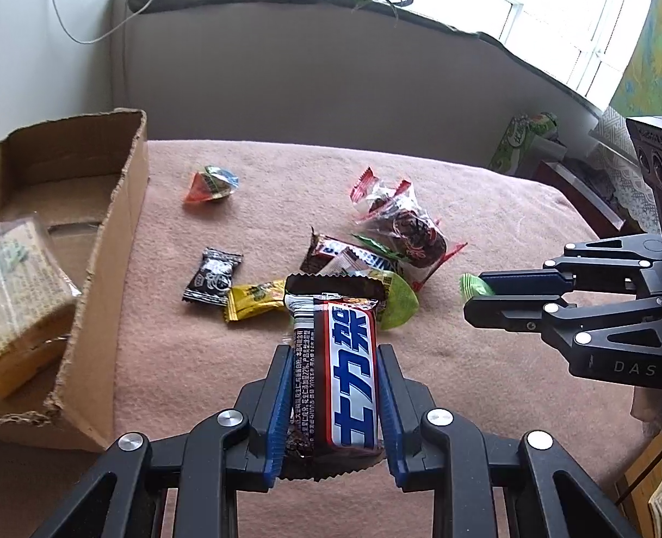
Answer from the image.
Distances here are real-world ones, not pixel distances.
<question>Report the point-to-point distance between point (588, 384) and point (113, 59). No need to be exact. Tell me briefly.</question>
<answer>Looks like 95 cm.</answer>
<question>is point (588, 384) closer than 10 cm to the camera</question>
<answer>no</answer>
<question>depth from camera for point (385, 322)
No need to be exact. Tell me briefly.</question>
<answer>21 cm.</answer>
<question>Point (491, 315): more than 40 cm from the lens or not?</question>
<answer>no</answer>
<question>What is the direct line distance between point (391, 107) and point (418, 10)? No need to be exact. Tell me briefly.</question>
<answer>Looks like 94 cm.</answer>
